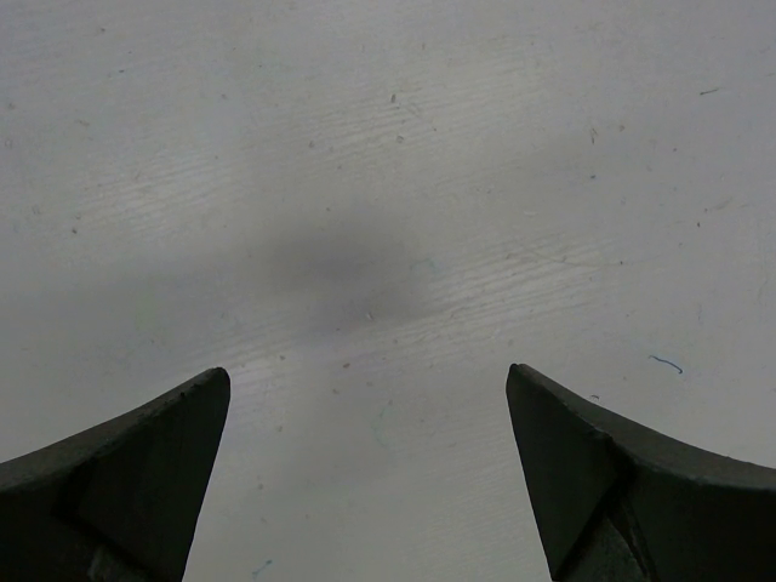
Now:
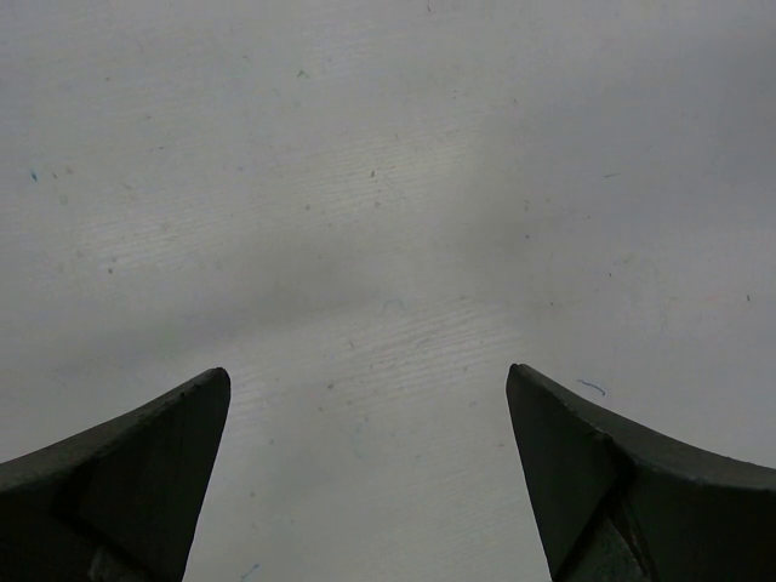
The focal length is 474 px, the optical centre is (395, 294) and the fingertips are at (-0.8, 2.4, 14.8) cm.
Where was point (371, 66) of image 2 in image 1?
out of view
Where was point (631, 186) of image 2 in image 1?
[734, 104]
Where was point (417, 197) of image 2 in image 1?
[451, 127]
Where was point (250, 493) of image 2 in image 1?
[258, 484]
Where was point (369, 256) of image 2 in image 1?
[390, 206]
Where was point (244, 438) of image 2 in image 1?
[248, 424]
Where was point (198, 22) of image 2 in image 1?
out of view
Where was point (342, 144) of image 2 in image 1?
[352, 60]
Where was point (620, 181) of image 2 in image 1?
[719, 98]
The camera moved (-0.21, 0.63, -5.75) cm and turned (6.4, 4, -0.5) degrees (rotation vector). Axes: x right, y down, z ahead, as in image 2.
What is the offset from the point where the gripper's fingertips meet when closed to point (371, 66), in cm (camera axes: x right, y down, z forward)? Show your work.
Match in image 1: out of view, so can't triangulate
Depth by eye ≈ 27.9 cm
Right of the camera ≈ -1.4 cm
Down from the camera ≈ -13.6 cm
From the fingertips = (right, down, depth) - fingertips = (-1.4, -13.6, 27.9) - (-0.8, 2.4, 14.8) = (-0.6, -16.0, 13.1) cm
Between the fingers? no
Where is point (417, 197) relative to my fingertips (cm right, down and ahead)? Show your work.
Match in image 1: (451, 127)
Lens distortion: small
Without the rotation = (451, 127) rotated by (-6.4, -4, 0.5) degrees = (418, 186)
Parallax in y = 186 - 197 = -11 px
Pixels from centre = 186 - 294 = -108 px
Depth = (focal length · move down - pixels from centre · move ahead) / parallax = (474 · 0.63 - (-108) · (-5.75)) / (-11) = (298.62 - 621) / (-11) = -322.38 / (-11) = 29.3 cm
Right of the camera = (x - centre x) · depth / focal length = (417 - 395) · 29.3 / 474 = 1.4 cm
Down from the camera = (y - centre y) · depth / focal length = (197 - 294) · 29.3 / 474 = -6.0 cm
From the fingertips = (right, down, depth) - fingertips = (1.4, -6.0, 29.3) - (-0.8, 2.4, 14.8) = (2.2, -8.4, 14.5) cm
Between the fingers? no
